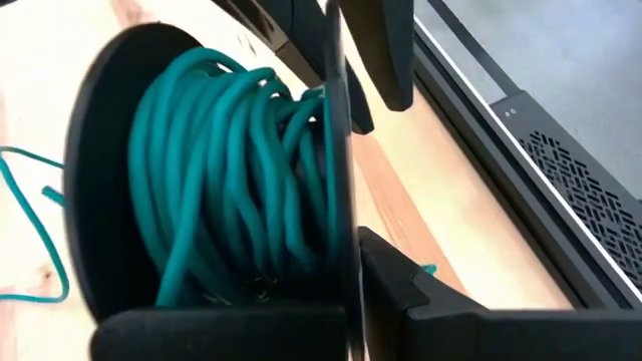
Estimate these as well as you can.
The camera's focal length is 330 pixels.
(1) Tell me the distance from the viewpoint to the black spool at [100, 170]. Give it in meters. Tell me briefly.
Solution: The camera is 0.072 m from the black spool at [100, 170].
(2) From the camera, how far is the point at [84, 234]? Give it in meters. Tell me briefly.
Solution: Roughly 0.068 m.
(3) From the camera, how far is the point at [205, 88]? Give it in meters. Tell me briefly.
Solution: Approximately 0.085 m.
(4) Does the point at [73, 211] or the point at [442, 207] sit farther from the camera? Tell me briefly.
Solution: I'd go with the point at [442, 207].
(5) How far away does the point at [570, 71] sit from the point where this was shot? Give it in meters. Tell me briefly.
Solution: That's 1.359 m.
